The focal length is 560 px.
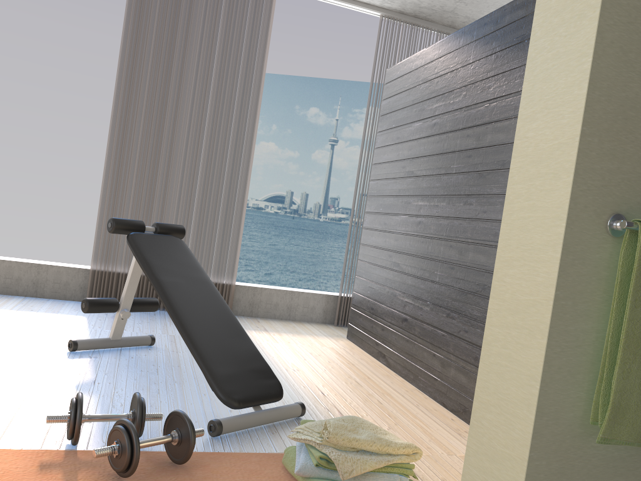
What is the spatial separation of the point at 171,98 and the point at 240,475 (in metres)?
3.24

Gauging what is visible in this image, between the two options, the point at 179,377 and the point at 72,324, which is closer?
the point at 179,377

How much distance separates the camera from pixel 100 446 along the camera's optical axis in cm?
192

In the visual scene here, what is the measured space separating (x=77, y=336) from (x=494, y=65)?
2.82 m

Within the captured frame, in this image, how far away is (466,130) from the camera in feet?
10.2

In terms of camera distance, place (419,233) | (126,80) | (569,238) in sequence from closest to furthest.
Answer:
(569,238)
(419,233)
(126,80)

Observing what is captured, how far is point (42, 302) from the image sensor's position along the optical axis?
4.09m

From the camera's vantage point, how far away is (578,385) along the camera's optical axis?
108cm

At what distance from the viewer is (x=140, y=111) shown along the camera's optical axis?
4.29 meters

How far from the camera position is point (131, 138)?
427 centimetres

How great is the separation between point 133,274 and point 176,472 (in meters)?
1.45

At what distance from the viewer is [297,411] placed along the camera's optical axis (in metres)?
2.44

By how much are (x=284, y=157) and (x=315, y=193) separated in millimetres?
3051

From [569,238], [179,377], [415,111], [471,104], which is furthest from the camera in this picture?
[415,111]

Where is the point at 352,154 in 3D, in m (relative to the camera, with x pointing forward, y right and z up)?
(33.95, 1.93, 5.26)

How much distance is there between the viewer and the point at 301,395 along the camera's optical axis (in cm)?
280

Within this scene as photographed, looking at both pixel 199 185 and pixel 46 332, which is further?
pixel 199 185

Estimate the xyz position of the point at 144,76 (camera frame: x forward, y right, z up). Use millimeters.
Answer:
(4270, -1351, 1259)

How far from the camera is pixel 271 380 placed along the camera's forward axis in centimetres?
245

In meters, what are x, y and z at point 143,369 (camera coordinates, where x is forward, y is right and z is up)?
(2.85, -0.91, -0.66)

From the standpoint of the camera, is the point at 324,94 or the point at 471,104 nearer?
the point at 471,104

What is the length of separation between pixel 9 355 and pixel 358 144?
31992mm

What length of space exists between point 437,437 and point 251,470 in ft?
3.17
